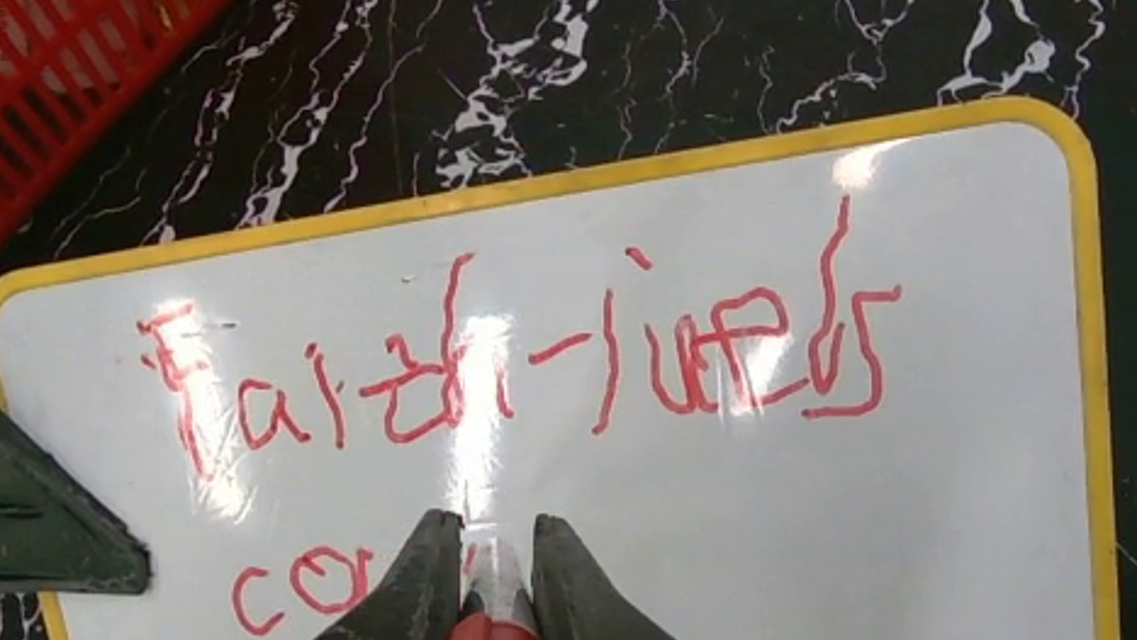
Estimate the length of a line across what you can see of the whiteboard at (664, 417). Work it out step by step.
True size: about 28.7 cm
Edges: (48, 448), (1103, 395)
Size in pixels = sqrt((1103 - 48)^2 + (448 - 395)^2) = 1056 px
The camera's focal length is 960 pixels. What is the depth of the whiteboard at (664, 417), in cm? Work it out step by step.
Distance from the camera = focal length * true size / size in pixels = 960 * 28.7 / 1056 = 26.1 cm
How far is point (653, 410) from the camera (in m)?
0.25
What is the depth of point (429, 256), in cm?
25.2
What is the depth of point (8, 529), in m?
0.27
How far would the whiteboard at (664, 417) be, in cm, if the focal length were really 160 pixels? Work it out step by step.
Distance from the camera = focal length * true size / size in pixels = 160 * 28.7 / 1056 = 4.3 cm
